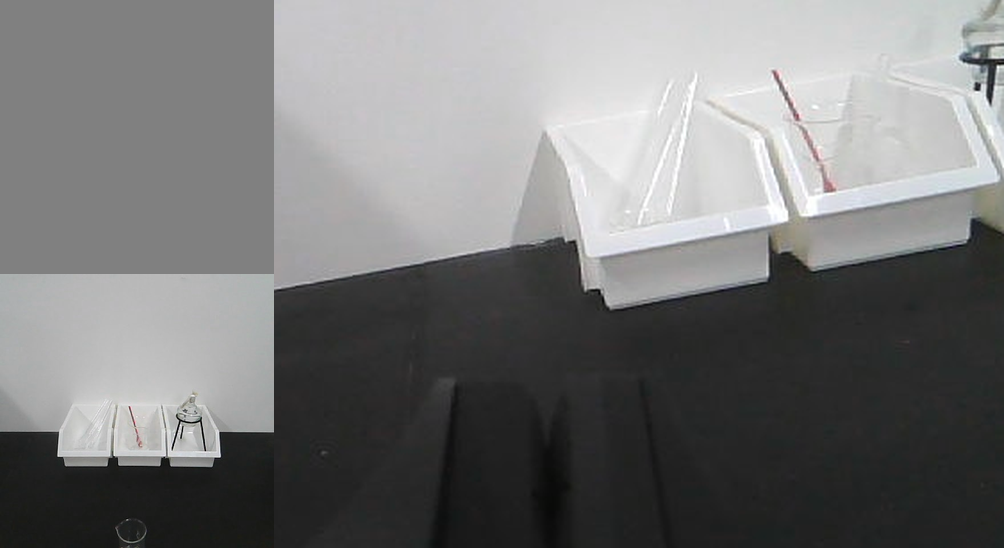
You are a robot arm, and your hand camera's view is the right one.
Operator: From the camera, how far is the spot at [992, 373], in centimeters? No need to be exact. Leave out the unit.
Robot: 54
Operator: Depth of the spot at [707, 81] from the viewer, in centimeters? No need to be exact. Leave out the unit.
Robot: 86
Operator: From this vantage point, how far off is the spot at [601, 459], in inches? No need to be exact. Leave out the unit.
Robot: 4
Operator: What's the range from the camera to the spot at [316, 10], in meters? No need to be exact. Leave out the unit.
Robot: 0.76
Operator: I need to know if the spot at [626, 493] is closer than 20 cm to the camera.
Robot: Yes.
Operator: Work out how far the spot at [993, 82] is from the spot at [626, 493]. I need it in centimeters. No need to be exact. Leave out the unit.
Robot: 75
